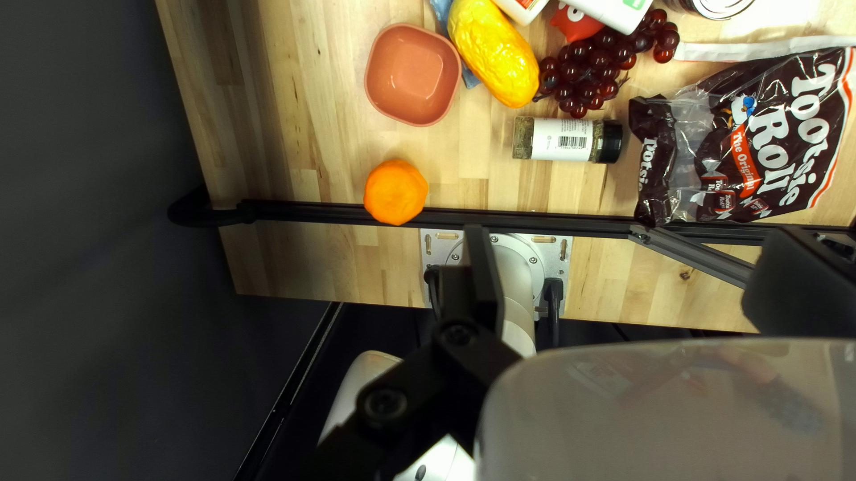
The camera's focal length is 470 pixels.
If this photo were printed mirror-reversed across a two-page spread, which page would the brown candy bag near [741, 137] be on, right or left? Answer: Left
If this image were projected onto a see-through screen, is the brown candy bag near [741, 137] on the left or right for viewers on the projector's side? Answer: Right
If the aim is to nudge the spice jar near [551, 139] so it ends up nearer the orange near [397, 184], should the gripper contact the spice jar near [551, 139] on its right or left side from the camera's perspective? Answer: Right
